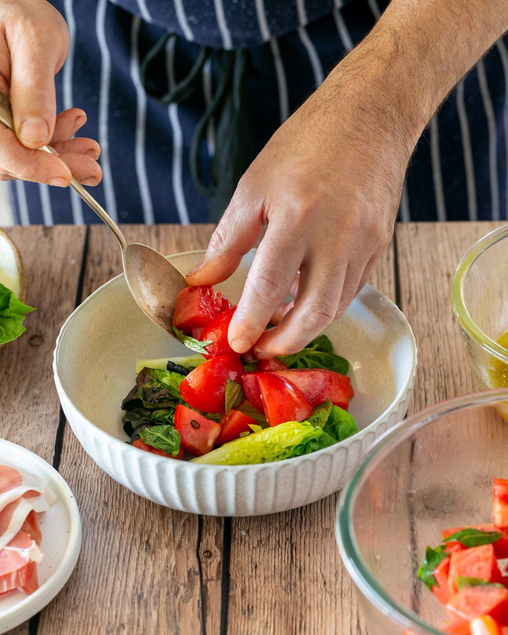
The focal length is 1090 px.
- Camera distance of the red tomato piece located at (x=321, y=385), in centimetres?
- The red tomato piece located at (x=321, y=385) sits about 61.1 cm away.
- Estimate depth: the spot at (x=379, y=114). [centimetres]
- 61.0 cm or so.
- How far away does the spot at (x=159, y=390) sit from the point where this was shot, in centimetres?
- About 62.4 cm from the camera.
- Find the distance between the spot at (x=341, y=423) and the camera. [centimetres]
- I'd estimate 59.4 cm.
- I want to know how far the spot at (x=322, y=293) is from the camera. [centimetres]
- Its depth is about 57.2 cm.
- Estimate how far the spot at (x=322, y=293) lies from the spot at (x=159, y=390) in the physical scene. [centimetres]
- Looks like 11.8 cm.
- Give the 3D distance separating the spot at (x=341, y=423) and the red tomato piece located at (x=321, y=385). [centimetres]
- Around 2.8 cm.
